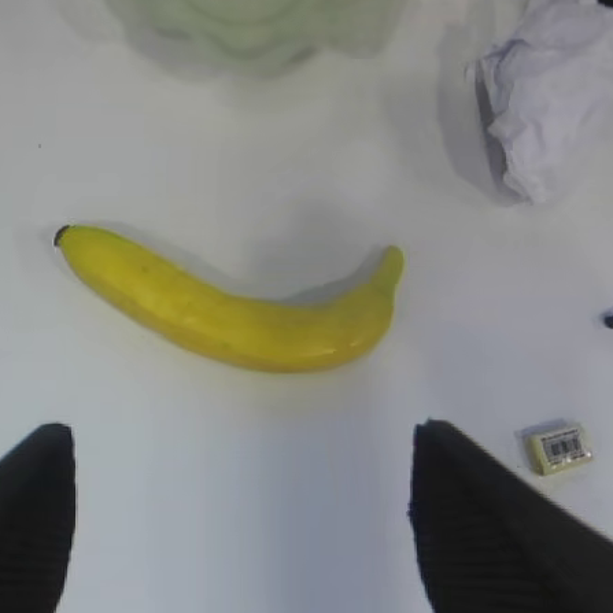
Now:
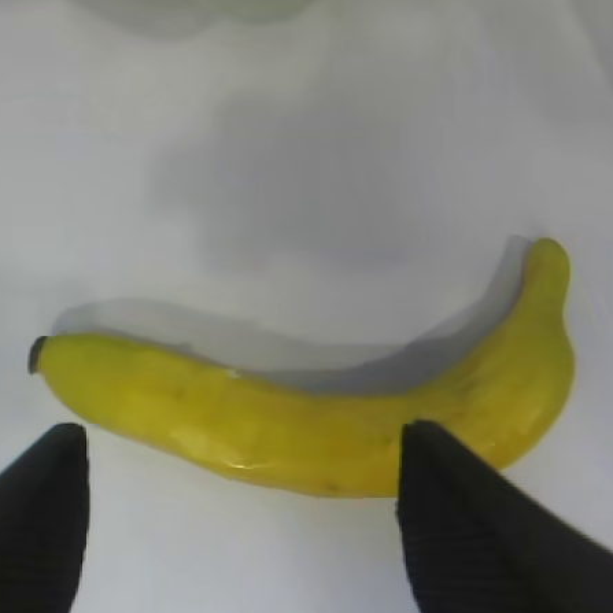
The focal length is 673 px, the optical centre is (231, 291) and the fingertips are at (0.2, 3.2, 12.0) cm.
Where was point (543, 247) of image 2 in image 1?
[389, 250]
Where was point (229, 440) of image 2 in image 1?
[170, 302]
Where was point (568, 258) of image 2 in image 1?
[403, 258]
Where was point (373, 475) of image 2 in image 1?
[249, 341]
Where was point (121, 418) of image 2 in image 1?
[105, 277]
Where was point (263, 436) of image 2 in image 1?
[191, 305]
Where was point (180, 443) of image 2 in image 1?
[139, 296]
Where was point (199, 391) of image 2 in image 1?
[157, 272]
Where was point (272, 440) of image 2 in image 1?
[195, 309]
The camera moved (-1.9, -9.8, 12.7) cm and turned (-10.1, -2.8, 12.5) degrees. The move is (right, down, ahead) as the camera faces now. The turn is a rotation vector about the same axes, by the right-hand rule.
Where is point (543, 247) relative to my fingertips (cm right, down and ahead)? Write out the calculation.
Match in image 1: (389, 250)
Lens distortion: small
With the camera's turn undone = (389, 250) rotated by (10.1, 2.8, -12.5) degrees = (403, 89)
Disparity in y = 89 - 247 = -158 px
Pixels from centre = 89 - 291 = -202 px
Depth = (focal length * move down - pixels from centre * move ahead) / disparity = (673 * (-9.8) - (-202) * 12.7) / (-158) = (-6595.4 - (-2565.4)) / (-158) = -4030 / (-158) = 25.5 cm
Right of the camera = (x - centre x) * depth / focal length = (543 - 231) * 25.5 / 673 = 11.8 cm
Down from the camera = (y - centre y) * depth / focal length = (247 - 291) * 25.5 / 673 = -1.7 cm
Offset = (right, down, depth) - fingertips = (11.8, -1.7, 25.5) - (0.2, 3.2, 12.0) = (11.6, -4.9, 13.5) cm
Between the fingers? no
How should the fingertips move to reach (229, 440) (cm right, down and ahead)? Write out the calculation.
Match in image 1: (170, 302)
Lens distortion: small
With the camera's turn undone = (170, 302) rotated by (10.1, 2.8, -12.5) degrees = (193, 193)
Disparity in y = 193 - 440 = -247 px
Pixels from centre = 193 - 291 = -98 px
Depth = (focal length * move down - pixels from centre * move ahead) / disparity = (673 * (-9.8) - (-98) * 12.7) / (-247) = (-6595.4 - (-1244.6)) / (-247) = -5350.8 / (-247) = 21.7 cm
Right of the camera = (x - centre x) * depth / focal length = (229 - 231) * 21.7 / 673 = -0.1 cm
Down from the camera = (y - centre y) * depth / focal length = (440 - 291) * 21.7 / 673 = 4.8 cm
Offset = (right, down, depth) - fingertips = (-0.1, 4.8, 21.7) - (0.2, 3.2, 12.0) = (-0.3, 1.6, 9.7) cm
Between the fingers? no
